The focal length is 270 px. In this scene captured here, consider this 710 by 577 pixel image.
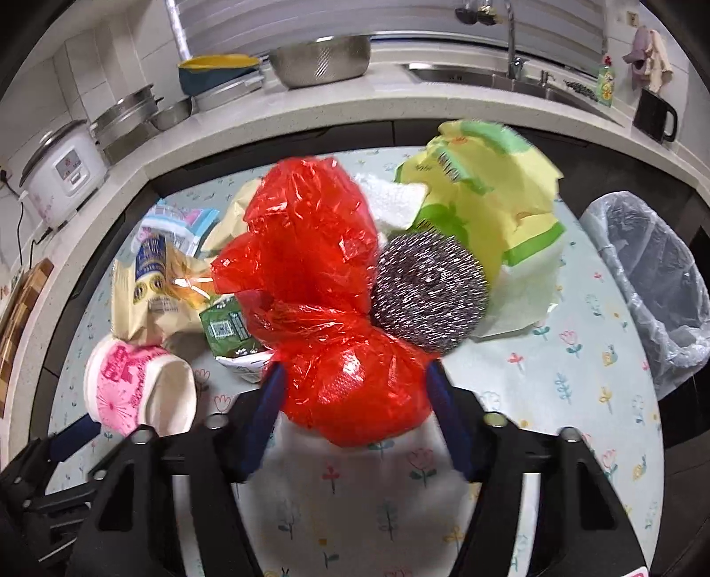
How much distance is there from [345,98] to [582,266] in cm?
39.3

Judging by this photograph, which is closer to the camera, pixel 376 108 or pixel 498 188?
pixel 498 188

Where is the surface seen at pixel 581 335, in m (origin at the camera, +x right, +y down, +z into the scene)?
(0.169, 0.028, 0.154)

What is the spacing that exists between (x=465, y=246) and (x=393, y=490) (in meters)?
0.153

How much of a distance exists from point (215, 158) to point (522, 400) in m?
0.545

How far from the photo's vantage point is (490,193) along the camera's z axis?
0.137 meters

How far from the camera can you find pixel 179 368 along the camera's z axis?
13.6cm

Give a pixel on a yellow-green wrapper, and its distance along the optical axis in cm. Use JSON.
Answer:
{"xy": [488, 195], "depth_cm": 13.7}

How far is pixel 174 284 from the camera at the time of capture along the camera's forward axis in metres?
0.178

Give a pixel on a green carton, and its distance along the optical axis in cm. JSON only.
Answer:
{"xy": [229, 331], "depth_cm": 15.8}

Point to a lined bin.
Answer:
[652,284]

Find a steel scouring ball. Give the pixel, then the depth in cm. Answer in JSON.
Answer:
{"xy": [428, 291], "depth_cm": 15.1}

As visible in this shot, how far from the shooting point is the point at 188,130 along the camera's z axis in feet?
1.536

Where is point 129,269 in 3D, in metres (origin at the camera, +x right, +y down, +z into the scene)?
(-0.170, -0.022, 0.153)

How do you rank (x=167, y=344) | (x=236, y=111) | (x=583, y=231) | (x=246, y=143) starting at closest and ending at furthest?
(x=167, y=344) → (x=583, y=231) → (x=246, y=143) → (x=236, y=111)

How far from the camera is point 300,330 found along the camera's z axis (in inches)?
4.79

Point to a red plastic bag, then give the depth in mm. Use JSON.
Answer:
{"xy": [329, 320], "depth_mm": 119}

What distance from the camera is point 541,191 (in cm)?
12.6

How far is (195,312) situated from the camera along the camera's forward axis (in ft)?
0.575

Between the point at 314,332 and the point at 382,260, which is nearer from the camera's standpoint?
the point at 314,332

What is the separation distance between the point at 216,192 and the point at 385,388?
0.388 metres

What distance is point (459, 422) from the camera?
2.98 inches
